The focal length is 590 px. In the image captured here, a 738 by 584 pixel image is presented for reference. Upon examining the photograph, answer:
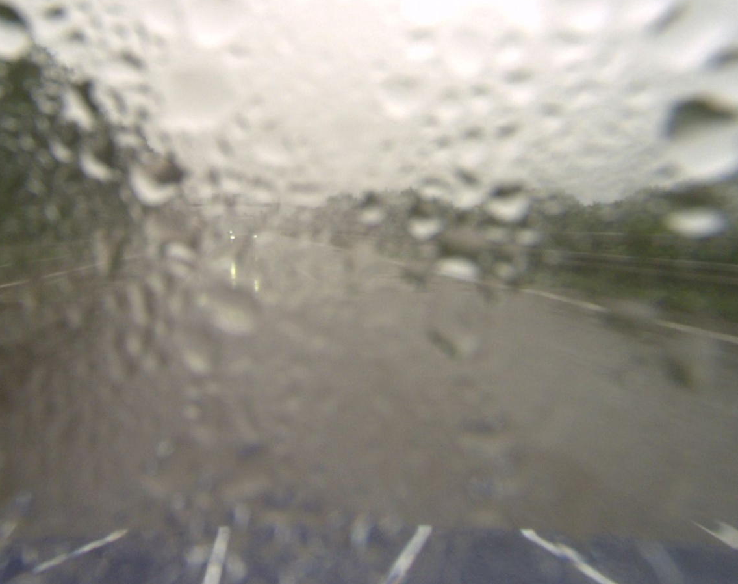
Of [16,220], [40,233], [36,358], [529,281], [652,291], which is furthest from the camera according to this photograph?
[40,233]

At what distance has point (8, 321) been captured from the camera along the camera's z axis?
9793 mm

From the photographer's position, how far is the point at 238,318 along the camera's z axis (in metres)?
10.0

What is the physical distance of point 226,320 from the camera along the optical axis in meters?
10.0

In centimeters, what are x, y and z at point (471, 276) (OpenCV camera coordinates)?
(271, -54, 1874)

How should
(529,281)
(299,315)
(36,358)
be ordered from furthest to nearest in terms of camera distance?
(529,281)
(299,315)
(36,358)

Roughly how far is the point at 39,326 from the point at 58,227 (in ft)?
141

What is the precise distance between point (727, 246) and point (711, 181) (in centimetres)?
8192

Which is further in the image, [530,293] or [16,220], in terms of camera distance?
[16,220]

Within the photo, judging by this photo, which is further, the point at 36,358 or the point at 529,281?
the point at 529,281

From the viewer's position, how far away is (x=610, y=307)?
11.5 m

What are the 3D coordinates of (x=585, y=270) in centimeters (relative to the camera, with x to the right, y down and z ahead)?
(448, -56, 1469)

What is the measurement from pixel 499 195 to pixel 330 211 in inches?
3143

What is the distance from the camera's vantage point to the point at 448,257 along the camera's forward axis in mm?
20806

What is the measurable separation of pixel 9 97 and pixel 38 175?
43.9ft

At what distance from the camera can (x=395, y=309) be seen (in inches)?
434

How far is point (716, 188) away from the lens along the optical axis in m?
83.4

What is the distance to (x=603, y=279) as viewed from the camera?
13.9 meters

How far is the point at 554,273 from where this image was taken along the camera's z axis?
15480mm

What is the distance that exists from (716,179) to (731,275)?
269 ft

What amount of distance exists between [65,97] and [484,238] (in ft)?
171

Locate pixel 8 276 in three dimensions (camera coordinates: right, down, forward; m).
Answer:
(-12.74, -0.44, 18.55)

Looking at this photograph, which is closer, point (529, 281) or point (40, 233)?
point (529, 281)
